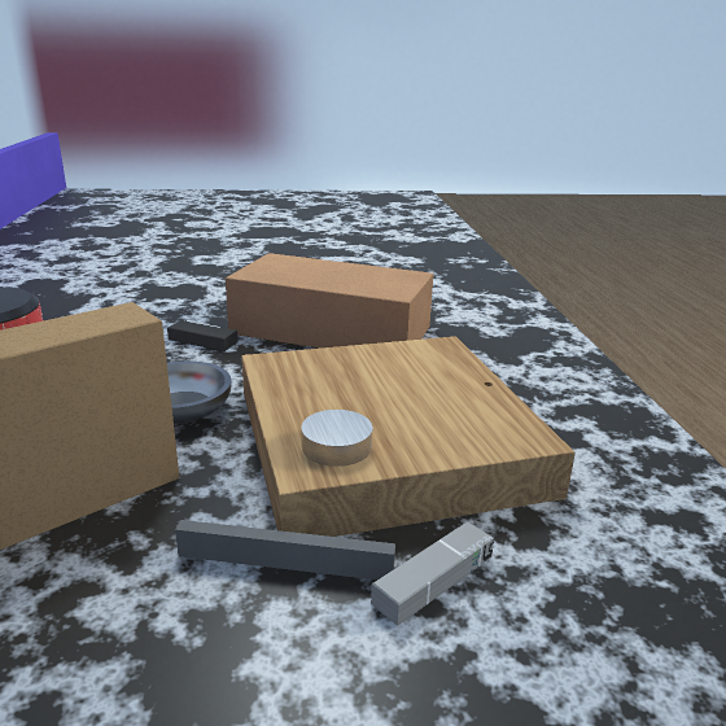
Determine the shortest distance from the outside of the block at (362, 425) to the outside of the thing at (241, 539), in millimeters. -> 10
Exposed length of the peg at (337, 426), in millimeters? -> 15
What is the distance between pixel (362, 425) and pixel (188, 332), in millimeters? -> 298
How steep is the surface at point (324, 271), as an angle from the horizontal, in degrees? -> 0
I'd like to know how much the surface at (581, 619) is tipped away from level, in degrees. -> 0
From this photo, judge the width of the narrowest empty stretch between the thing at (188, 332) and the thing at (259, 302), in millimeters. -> 16
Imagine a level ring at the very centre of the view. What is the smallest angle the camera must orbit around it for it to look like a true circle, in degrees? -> 65
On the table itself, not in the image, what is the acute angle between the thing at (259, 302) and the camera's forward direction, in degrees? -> 72
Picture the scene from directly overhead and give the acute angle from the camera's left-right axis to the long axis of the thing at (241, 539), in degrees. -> 8
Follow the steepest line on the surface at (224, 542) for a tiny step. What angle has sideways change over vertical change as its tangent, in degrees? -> 1
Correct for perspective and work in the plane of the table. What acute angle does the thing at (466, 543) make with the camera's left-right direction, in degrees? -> 42
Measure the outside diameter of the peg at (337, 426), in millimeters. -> 46
